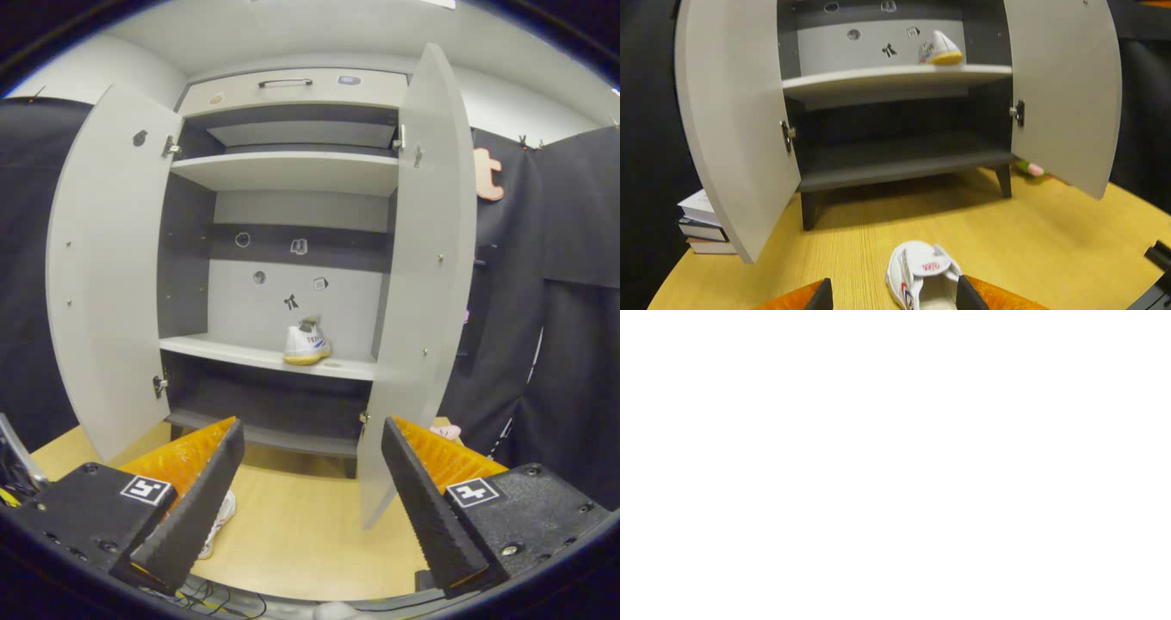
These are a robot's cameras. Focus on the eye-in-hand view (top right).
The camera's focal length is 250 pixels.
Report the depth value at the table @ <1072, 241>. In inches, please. 12.9
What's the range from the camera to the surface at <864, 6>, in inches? 22.7
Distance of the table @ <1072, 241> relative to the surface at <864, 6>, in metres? 0.794
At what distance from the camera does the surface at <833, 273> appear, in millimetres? 348
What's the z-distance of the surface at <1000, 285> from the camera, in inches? 11.0
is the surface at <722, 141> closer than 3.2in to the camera no
